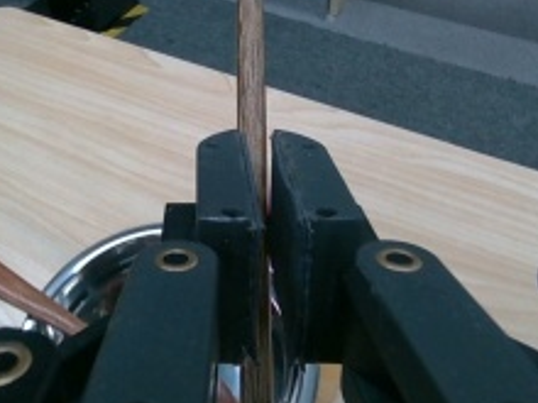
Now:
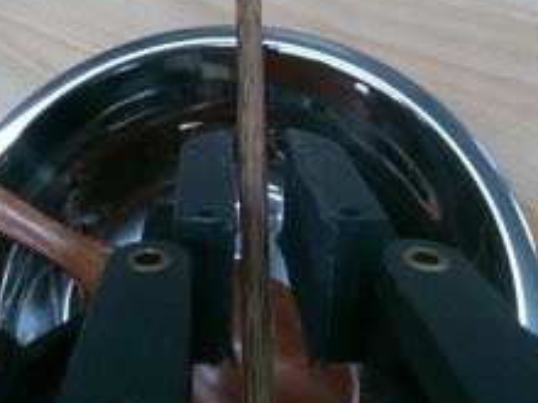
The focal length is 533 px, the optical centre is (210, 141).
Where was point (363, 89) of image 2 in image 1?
hidden
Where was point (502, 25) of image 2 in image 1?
hidden
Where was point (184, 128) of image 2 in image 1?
hidden
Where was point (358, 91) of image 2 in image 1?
hidden
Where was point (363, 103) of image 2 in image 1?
hidden
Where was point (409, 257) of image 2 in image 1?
on the gripper
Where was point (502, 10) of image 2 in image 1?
hidden
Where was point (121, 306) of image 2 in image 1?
on the gripper
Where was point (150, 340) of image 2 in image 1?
on the gripper
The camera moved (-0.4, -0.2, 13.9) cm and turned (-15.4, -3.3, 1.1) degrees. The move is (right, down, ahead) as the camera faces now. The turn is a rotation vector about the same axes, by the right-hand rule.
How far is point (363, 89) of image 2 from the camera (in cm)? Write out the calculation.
Same point in image 1: hidden, so can't triangulate
Depth ≈ 13.4 cm
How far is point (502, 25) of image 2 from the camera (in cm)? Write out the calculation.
Same point in image 1: hidden, so can't triangulate
Depth ≈ 19.9 cm
